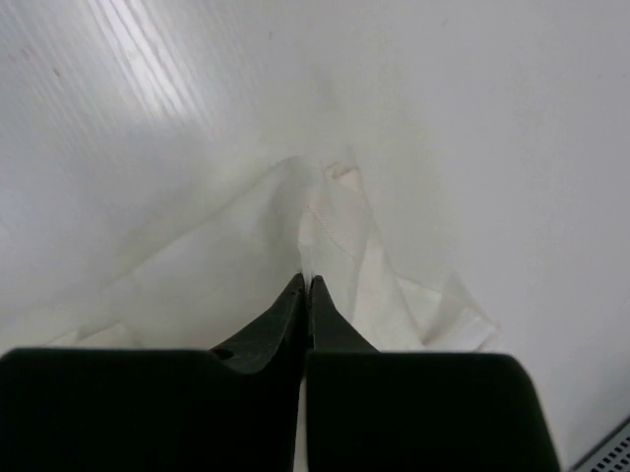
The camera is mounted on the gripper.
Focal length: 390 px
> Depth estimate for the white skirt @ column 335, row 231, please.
Around 27.4cm
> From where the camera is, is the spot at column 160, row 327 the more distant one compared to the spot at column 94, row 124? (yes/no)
Yes
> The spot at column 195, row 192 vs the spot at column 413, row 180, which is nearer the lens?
The spot at column 195, row 192
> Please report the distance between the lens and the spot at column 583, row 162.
Around 35.9cm
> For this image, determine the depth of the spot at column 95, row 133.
Around 20.8cm
